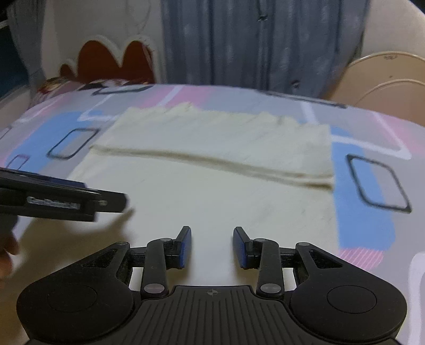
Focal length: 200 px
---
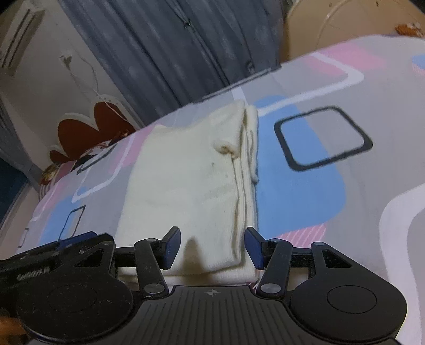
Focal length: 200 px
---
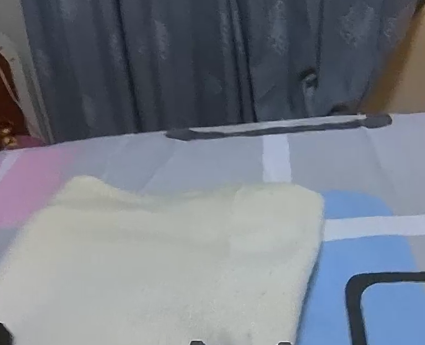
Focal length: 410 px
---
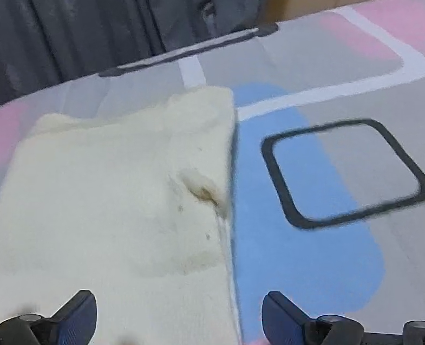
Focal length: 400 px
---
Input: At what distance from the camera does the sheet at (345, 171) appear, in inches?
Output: Roughly 10.9 in
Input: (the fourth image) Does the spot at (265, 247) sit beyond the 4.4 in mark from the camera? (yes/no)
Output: Yes
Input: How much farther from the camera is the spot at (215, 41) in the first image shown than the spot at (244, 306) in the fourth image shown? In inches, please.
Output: 32.6 in
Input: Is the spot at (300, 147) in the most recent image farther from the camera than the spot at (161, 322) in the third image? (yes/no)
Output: Yes
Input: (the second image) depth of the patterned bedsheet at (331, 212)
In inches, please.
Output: Roughly 5.7 in
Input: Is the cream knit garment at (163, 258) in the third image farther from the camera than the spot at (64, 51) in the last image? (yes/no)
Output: No
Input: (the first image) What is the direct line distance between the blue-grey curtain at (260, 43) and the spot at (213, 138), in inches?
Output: Roughly 43.9 in
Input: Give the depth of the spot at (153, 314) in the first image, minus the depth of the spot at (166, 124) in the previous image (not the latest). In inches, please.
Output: -51.9 in
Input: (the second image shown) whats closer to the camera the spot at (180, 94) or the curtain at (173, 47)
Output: The curtain at (173, 47)
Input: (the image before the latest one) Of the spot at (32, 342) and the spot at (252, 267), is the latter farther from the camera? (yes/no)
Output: Yes
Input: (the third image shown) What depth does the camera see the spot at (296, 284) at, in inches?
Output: Roughly 6.9 in
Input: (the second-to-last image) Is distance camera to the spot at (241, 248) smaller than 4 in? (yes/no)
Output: No
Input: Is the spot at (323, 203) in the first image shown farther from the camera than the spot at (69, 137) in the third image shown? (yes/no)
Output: No
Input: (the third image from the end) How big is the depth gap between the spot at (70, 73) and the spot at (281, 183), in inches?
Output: Roughly 39.7 in
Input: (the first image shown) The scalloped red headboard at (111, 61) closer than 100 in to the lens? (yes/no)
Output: Yes
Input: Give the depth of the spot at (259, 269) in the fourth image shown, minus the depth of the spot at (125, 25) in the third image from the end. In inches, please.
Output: -26.1 in
